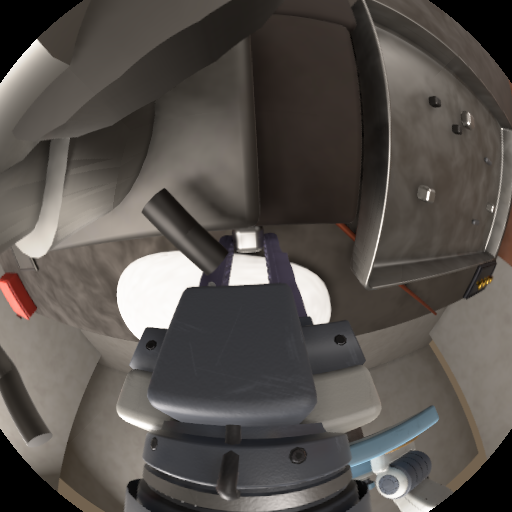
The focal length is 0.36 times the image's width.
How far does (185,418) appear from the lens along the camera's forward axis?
0.025 metres

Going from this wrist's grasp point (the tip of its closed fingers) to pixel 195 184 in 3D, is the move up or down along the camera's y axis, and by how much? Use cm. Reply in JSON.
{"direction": "up", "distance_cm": 2.5}

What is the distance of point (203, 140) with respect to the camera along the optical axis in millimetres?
77

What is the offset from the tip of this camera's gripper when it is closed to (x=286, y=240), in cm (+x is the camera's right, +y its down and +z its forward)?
(4.1, -0.5, 3.7)

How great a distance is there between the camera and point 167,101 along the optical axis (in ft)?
0.211

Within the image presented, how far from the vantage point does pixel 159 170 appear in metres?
0.083

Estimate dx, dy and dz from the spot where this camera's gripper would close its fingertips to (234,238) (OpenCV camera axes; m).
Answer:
(-0.012, -0.003, -0.011)

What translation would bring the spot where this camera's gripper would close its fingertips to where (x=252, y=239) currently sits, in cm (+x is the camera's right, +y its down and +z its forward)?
(0.4, -0.2, -1.3)

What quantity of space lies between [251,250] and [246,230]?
0.019 meters

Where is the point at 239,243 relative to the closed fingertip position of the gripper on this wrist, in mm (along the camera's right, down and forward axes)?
(-7, 2, -11)

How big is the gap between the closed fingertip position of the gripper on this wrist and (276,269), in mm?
63

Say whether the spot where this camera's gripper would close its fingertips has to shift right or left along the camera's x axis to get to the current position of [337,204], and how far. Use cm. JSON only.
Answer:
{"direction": "right", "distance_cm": 6.7}

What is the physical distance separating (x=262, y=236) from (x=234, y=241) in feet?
0.080

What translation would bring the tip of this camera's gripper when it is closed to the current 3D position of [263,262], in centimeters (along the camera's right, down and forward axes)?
(1.5, 2.0, 4.0)

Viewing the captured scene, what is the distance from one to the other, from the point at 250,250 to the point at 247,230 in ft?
0.062

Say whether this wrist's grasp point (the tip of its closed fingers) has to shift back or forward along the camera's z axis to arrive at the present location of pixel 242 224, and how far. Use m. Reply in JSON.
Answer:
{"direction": "back", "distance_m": 0.067}

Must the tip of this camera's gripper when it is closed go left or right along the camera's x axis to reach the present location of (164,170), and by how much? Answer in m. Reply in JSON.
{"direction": "left", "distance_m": 0.042}

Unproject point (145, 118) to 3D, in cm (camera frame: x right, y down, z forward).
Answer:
(-5.3, -6.6, 6.1)

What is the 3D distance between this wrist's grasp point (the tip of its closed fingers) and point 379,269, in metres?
0.174

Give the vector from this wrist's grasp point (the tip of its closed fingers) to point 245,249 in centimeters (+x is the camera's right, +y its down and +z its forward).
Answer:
(-0.3, 0.7, -0.7)
